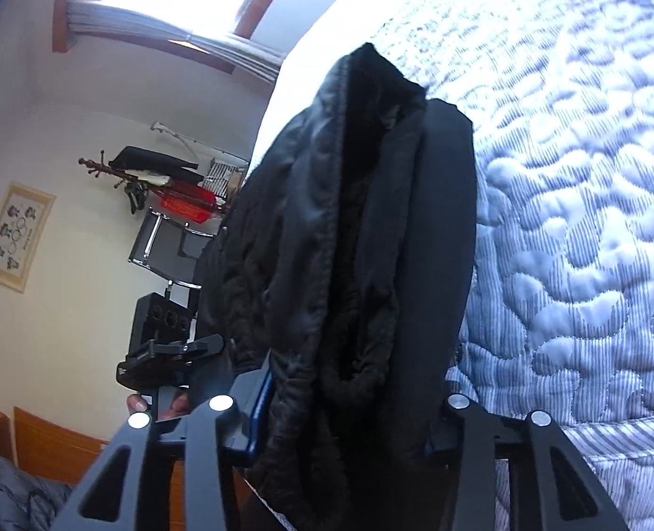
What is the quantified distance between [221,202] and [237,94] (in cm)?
102.5

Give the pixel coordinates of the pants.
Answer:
[357, 245]

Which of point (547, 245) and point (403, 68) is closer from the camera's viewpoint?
point (547, 245)

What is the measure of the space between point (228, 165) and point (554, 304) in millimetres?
3072

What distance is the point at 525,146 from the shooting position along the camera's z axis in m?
0.12

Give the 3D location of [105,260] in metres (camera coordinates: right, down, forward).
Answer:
(-1.955, -0.058, 1.999)

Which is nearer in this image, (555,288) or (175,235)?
(555,288)

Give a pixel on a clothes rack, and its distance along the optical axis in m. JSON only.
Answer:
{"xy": [169, 188], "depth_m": 2.143}

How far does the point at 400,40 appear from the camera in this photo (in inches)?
12.44

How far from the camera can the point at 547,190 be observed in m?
0.10

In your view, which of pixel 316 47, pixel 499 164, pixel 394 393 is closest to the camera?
pixel 394 393

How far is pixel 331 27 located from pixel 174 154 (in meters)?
2.25

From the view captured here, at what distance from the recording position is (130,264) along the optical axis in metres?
2.12

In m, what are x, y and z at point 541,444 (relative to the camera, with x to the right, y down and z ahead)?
(0.057, 0.048, 0.049)

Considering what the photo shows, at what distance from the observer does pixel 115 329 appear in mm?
1938

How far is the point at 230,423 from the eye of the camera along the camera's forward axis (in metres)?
0.07

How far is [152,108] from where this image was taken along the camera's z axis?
218.6 cm

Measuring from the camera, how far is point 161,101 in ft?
7.02

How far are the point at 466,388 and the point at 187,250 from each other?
2368 millimetres
